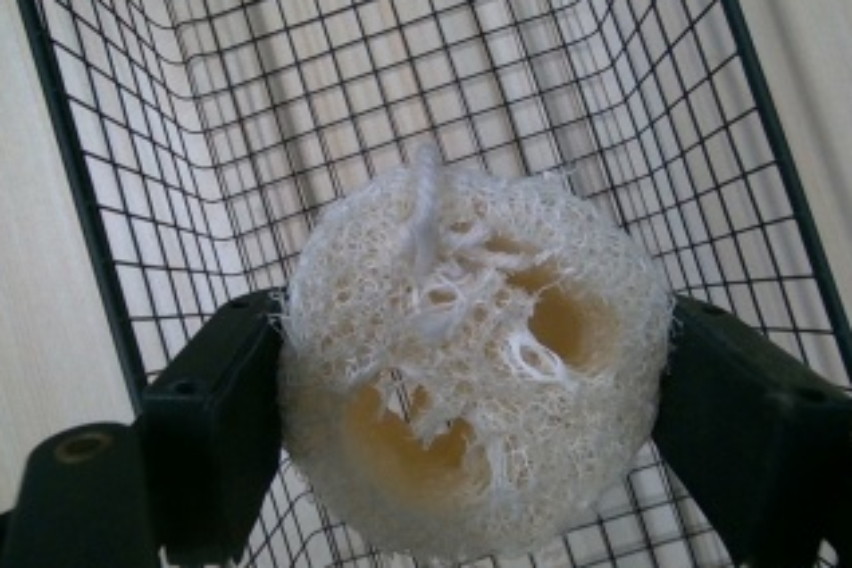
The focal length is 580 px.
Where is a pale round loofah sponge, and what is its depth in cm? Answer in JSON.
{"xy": [478, 312], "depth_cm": 7.3}
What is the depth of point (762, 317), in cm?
19.4
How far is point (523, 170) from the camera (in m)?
0.200
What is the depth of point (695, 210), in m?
0.195
